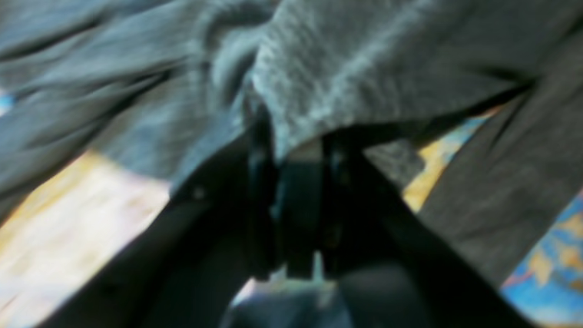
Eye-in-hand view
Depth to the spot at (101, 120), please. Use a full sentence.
The z-distance from the camera to the spot at (101, 120) is 21.1 cm.
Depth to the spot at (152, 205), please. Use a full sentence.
The z-distance from the camera to the spot at (152, 205) is 21.2 cm.
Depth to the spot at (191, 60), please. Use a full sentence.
The z-distance from the camera to the spot at (191, 60) is 20.2 cm.
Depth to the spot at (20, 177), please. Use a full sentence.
The z-distance from the camera to the spot at (20, 177) is 20.8 cm.
